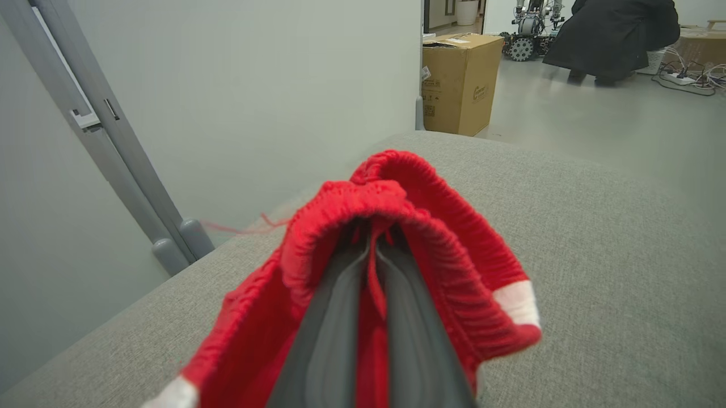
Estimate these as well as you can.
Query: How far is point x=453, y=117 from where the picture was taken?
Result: About 1035mm.
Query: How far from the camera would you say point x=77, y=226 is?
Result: About 400mm.
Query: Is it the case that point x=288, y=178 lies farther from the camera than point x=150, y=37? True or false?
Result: True.
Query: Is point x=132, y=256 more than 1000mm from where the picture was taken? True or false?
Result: False.
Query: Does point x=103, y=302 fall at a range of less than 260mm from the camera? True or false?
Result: False.
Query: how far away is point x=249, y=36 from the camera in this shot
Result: About 513mm.
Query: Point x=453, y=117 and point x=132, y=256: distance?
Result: About 1017mm.
